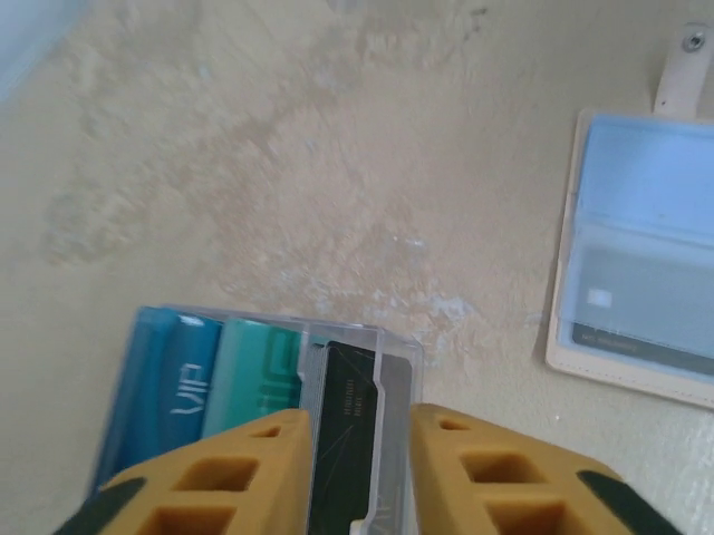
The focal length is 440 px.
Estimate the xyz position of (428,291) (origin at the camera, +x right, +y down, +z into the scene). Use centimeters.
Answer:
(4.2, 1.5, 24.2)

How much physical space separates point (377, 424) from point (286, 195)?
0.155m

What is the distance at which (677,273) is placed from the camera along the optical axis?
21.9 cm

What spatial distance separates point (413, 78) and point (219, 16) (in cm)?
17.7

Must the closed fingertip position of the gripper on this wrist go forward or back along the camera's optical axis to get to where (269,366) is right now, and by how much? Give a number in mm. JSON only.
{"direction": "forward", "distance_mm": 95}

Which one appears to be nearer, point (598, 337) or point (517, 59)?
point (598, 337)

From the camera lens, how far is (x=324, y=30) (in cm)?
32.5

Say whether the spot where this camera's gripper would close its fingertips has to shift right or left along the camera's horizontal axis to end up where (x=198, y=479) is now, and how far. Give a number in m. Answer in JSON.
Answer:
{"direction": "left", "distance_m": 0.026}

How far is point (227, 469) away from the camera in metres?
0.072

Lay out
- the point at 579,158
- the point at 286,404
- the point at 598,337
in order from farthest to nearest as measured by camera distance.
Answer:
the point at 579,158 > the point at 598,337 > the point at 286,404

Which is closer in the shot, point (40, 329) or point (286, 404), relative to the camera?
point (286, 404)

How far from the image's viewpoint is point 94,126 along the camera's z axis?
0.331 meters

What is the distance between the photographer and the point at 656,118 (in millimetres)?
255

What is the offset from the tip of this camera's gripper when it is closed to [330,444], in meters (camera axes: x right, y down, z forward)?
(-0.010, 0.039, 0.083)

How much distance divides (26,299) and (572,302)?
33.7 cm

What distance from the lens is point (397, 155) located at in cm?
27.6

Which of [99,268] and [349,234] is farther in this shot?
[99,268]

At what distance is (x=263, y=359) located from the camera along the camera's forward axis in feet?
0.617

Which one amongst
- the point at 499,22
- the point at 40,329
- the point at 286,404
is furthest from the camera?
the point at 499,22

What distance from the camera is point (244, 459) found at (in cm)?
7.1

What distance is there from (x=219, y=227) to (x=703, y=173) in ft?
0.926

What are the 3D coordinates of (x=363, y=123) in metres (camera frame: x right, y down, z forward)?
(0.007, -0.094, 0.289)

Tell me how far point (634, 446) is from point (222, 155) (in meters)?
0.290

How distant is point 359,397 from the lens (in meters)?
0.187

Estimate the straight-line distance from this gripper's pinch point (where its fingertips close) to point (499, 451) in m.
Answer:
0.033

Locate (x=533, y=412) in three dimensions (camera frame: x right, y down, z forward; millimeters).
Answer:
(89, 73, 212)

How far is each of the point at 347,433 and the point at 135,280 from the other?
177mm
